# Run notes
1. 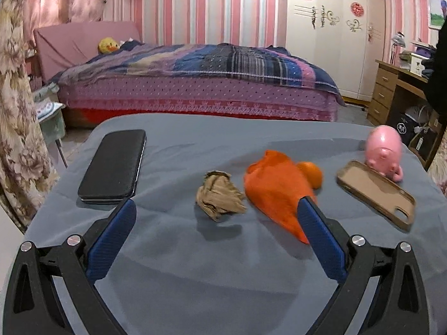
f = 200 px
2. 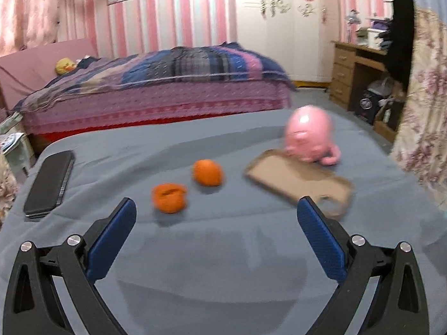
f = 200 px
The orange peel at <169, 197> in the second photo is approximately 4.1 centimetres in width.
